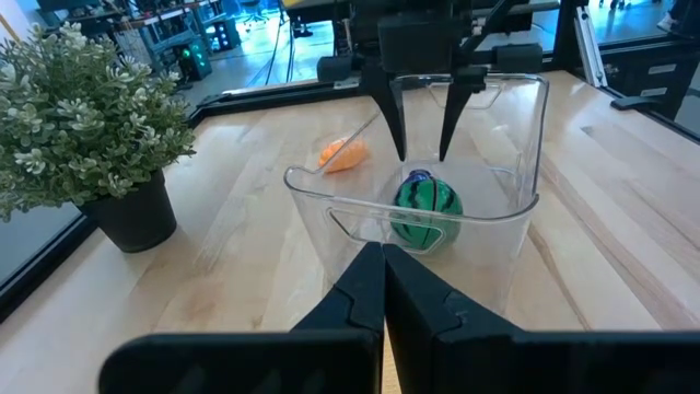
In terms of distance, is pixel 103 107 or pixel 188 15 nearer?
pixel 103 107

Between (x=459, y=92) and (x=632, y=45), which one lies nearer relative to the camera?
(x=459, y=92)

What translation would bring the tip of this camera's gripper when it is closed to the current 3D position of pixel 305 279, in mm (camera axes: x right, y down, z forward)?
(-53, 53, 211)

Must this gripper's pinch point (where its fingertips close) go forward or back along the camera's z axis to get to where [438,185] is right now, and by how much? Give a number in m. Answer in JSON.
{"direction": "forward", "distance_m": 0.186}

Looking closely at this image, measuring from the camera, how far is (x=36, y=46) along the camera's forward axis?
286 millimetres

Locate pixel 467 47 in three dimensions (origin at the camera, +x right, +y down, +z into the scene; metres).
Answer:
(0.095, -0.126, 0.291)

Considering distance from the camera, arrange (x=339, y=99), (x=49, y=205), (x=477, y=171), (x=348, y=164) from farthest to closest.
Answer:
(x=339, y=99) > (x=348, y=164) > (x=477, y=171) > (x=49, y=205)

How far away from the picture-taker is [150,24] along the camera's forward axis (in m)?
3.916

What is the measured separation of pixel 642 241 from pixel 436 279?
0.313 metres

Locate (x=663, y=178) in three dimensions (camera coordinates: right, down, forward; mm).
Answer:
(319, -22, 359)

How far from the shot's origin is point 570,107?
0.528 m

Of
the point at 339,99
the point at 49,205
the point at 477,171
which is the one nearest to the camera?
the point at 49,205

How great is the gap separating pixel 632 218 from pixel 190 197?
0.501 meters

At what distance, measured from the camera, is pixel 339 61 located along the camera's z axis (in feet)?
1.000

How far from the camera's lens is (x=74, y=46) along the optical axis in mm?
286

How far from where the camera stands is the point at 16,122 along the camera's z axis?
9.84 inches

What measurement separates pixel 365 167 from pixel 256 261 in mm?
196

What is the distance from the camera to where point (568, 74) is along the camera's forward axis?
640mm

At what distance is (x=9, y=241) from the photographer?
40.9 centimetres

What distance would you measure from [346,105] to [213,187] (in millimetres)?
311

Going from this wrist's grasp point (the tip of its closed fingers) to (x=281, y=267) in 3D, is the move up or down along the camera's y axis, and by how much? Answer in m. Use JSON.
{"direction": "down", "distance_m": 0.045}

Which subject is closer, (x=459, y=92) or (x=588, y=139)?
(x=459, y=92)

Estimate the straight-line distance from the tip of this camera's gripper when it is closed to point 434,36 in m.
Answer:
0.178

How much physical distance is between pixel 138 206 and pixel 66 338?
130 mm

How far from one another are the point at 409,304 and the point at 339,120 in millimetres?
575

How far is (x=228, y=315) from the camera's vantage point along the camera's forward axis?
0.979ft

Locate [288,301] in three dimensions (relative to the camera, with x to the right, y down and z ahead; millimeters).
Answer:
(-55, 86, 302)
